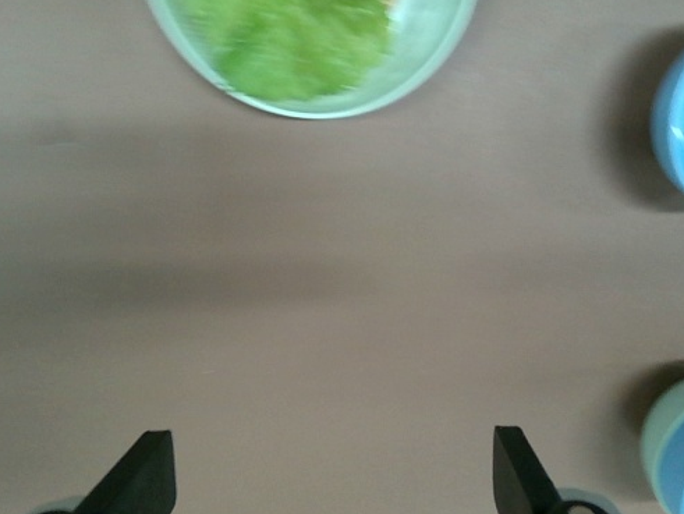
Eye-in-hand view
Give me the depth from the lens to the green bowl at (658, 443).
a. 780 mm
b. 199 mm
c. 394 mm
c
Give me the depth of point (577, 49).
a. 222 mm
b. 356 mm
b
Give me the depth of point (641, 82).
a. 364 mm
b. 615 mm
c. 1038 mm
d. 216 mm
a
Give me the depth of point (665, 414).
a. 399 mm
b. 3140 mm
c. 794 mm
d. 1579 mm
a
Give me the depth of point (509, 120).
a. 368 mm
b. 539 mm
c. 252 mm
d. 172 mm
a
